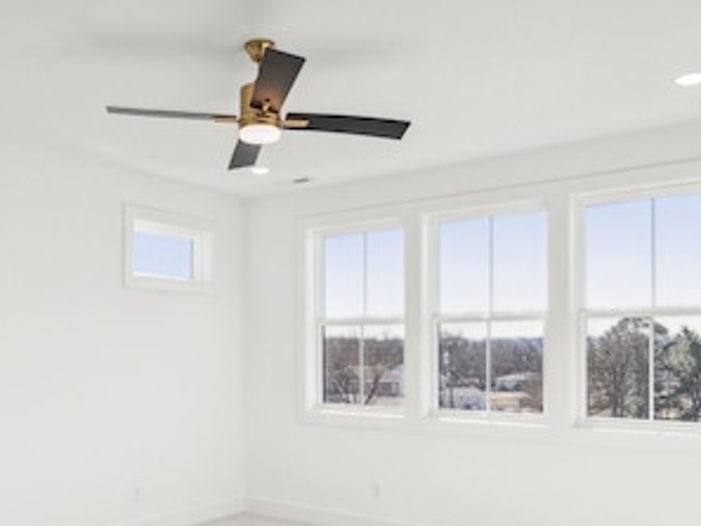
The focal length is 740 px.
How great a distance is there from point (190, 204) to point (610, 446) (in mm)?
3510

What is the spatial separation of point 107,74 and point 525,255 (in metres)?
3.08

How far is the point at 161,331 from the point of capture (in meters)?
5.58

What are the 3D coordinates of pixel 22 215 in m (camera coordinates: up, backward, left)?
(0.31, -4.62, 2.14)

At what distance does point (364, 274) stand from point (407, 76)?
245cm

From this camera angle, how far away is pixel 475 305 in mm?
5521

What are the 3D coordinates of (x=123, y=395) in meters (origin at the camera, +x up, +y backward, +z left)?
(-0.97, -5.20, 1.67)

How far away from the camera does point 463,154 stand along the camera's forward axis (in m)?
5.33

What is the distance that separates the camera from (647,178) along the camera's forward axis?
4913 mm

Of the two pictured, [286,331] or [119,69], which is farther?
[286,331]

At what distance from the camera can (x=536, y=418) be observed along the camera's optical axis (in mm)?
5164

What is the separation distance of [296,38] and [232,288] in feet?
10.9

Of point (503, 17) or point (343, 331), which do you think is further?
point (343, 331)

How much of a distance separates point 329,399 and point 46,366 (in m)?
2.41

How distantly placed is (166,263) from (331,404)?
1.80m

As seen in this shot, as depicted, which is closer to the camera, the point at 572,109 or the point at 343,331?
the point at 572,109

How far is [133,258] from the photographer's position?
540 centimetres

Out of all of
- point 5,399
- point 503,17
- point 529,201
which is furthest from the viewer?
point 529,201

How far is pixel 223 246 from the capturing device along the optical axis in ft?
20.5

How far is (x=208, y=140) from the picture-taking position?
4697 millimetres

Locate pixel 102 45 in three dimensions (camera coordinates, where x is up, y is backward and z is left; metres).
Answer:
(0.95, -3.27, 1.10)

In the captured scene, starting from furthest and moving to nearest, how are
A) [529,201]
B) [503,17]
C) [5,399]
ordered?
[529,201] > [5,399] > [503,17]

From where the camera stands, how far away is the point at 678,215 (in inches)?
194
